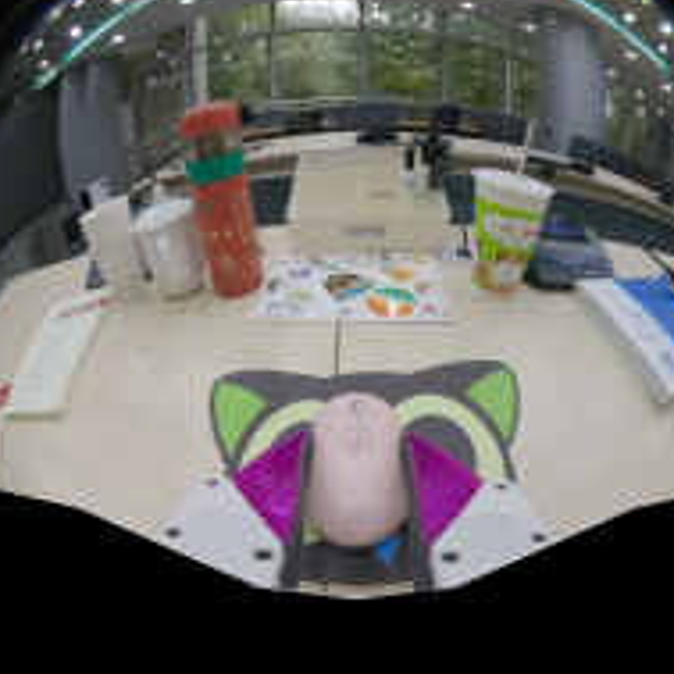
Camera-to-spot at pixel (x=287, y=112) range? roughly 3.18 m
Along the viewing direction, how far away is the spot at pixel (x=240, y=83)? roughly 3.39 m
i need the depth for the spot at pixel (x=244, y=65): roughly 3.18 m
